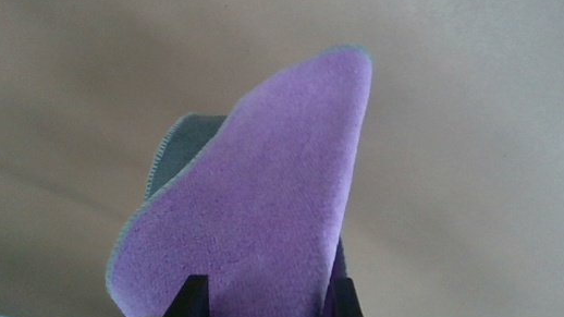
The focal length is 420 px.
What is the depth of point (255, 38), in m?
0.476
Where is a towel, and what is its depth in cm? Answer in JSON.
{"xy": [243, 207], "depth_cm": 16.7}
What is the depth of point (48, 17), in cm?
43.4
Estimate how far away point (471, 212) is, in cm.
69.4
